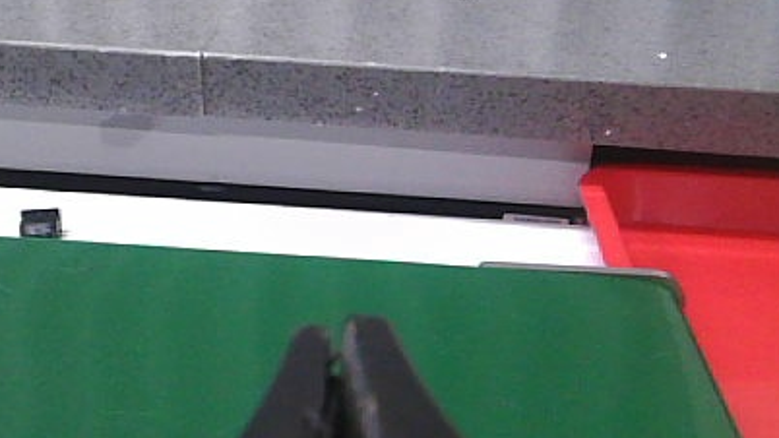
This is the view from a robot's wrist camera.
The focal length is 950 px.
- How far off is the green conveyor belt from the hand's fingertips? Roughly is fine. Answer in a sentence.
- The green conveyor belt is 22 cm away.
